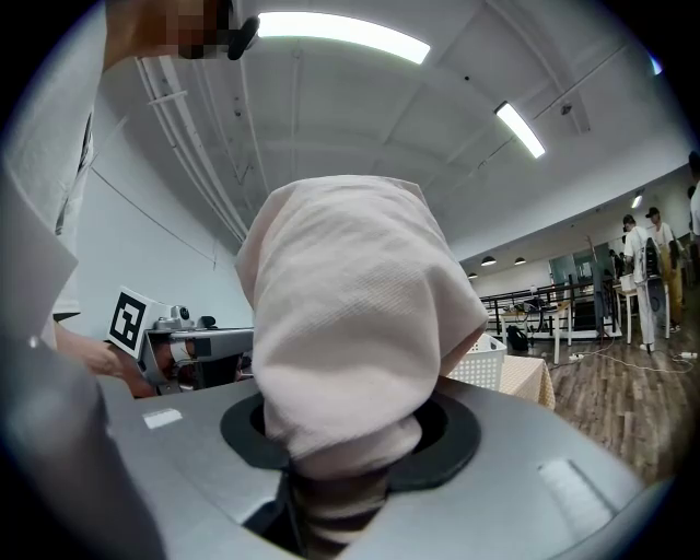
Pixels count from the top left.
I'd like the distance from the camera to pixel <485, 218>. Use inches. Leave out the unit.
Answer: 123.8
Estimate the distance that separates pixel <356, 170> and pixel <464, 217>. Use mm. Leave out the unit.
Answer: 3080
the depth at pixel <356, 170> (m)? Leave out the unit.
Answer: 2.823
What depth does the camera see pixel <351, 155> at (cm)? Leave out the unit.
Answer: 248.7
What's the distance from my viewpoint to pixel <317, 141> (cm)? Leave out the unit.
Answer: 213.5
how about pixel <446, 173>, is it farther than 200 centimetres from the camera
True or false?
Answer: True.
